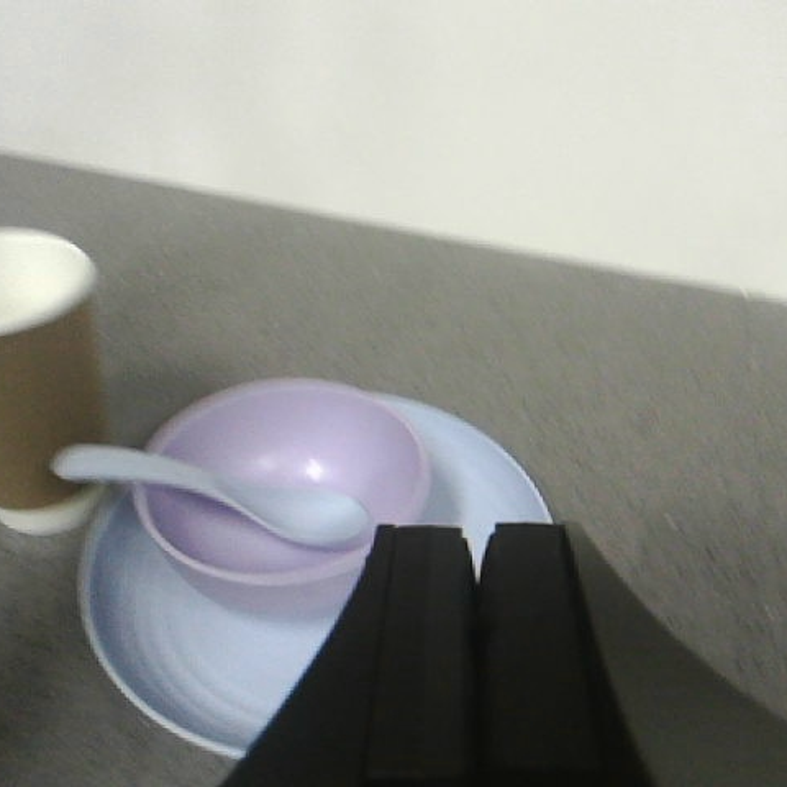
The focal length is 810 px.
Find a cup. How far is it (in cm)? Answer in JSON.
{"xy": [27, 381], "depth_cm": 36.3}
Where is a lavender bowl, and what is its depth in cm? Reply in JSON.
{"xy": [282, 433], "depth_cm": 43.5}
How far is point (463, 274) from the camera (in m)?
0.672
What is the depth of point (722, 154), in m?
0.627
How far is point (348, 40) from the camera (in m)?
0.650
